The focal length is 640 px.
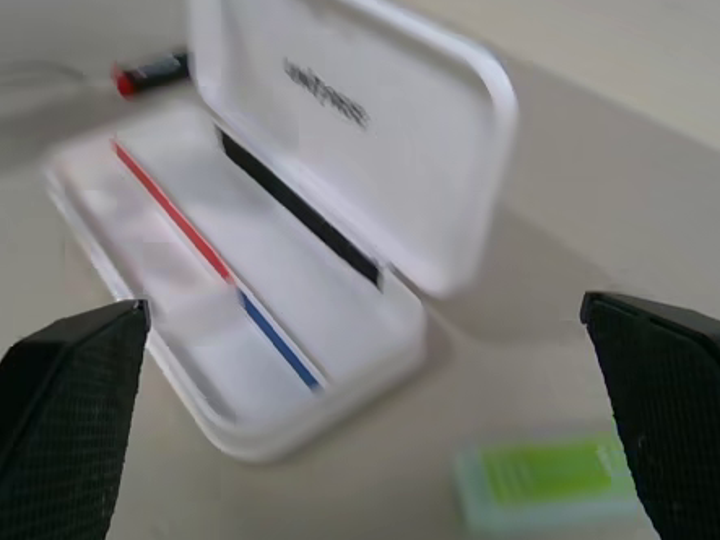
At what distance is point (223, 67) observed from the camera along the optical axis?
0.315 m

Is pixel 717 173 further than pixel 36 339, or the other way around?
pixel 717 173

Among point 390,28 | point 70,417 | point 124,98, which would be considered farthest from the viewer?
point 124,98

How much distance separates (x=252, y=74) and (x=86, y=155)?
10.7 centimetres

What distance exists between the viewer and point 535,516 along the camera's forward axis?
19.7cm

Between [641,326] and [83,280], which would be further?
[83,280]

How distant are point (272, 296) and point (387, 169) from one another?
6.9 centimetres

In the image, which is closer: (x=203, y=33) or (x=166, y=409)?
(x=166, y=409)

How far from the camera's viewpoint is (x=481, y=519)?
0.656 ft

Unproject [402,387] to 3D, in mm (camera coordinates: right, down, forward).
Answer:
(15, 43, 238)

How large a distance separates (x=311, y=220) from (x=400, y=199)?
0.059 meters

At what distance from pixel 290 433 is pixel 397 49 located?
5.28 inches

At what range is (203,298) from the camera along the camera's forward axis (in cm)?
25.9

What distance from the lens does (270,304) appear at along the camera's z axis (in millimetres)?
257

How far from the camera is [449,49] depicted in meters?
0.192

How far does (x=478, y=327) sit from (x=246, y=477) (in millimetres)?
107

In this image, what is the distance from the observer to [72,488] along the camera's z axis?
0.225ft

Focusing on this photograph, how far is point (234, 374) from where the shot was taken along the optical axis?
0.765 ft

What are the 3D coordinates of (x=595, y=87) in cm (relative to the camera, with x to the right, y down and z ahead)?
(14.6, -11.4, 40.9)

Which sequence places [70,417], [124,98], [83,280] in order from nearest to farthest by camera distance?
[70,417], [83,280], [124,98]

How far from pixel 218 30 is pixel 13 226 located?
0.141 meters

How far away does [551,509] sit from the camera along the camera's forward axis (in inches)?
7.72

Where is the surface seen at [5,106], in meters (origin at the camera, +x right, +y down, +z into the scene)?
(-0.226, -0.105, 0.393)
